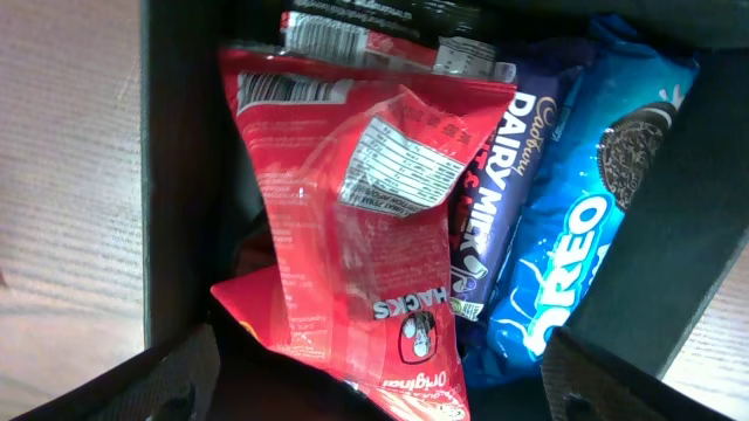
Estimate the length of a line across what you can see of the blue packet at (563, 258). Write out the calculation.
Physical size: about 16.0 cm
Opposite edges: (519, 377), (644, 44)
Size in pixels = sqrt((644 - 519)^2 + (377 - 44)^2) = 356 px
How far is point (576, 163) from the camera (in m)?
0.154
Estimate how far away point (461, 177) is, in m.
0.165
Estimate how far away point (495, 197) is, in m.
0.165
